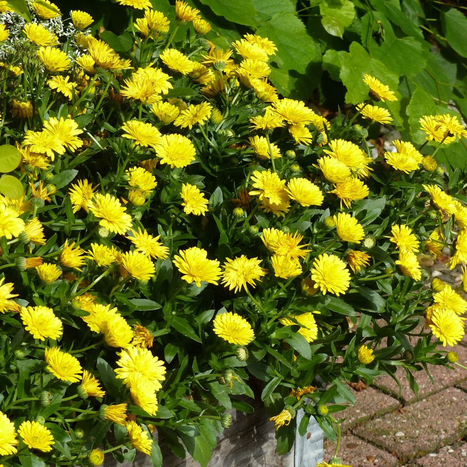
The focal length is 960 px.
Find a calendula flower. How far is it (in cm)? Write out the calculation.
Position in the image: (140, 367)
Edge pixels: (119, 359), (164, 376)
Size in pixels = sqrt((164 - 119)^2 + (376 - 359)^2) = 48 px
Real size ≈ 5.1 cm
Depth = focal length * real size / size in pixels = 960 * 5.1 / 48 = 102.0 cm
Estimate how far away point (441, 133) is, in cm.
130.4
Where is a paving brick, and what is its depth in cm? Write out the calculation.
Position in the image: (367, 407)
Edge pixels: (339, 417), (392, 397)
Size in pixels = sqrt((392 - 339)^2 + (417 - 397)^2) = 57 px
Real size ≈ 9.8 cm
Depth = focal length * real size / size in pixels = 960 * 9.8 / 57 = 165.1 cm
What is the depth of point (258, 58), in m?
1.277
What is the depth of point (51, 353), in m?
0.998
